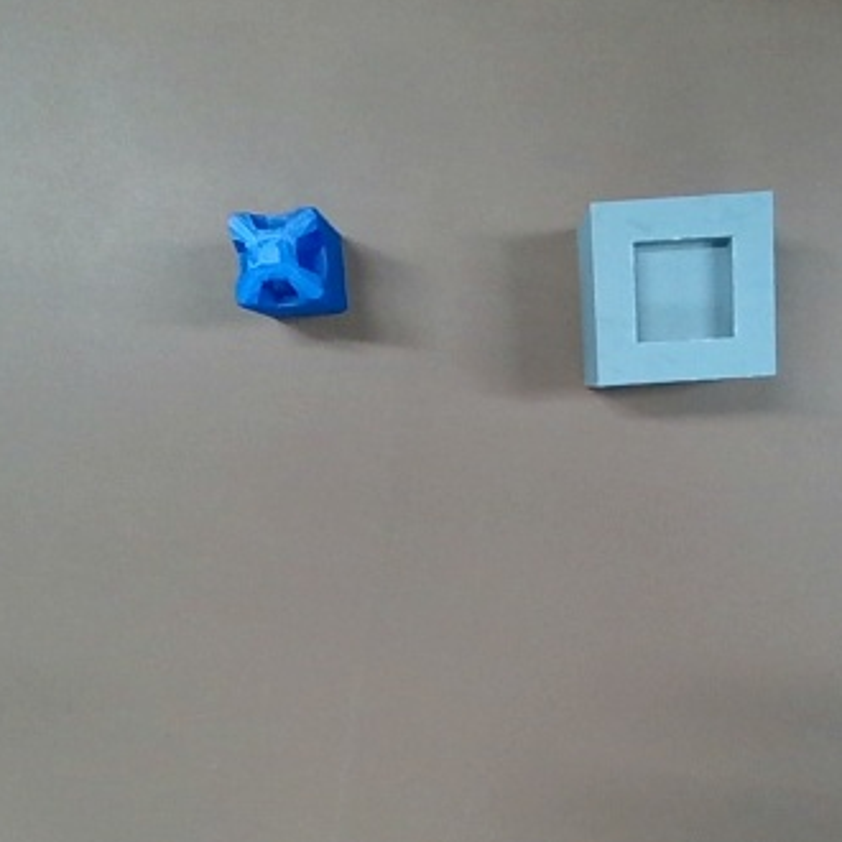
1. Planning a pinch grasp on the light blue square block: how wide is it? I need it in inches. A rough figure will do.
4 inches
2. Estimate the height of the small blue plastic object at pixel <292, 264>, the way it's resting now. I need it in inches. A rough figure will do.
3 inches
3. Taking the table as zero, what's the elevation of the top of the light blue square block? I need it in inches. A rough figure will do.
3 inches
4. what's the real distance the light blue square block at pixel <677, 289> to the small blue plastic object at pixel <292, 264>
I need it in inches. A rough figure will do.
8 inches
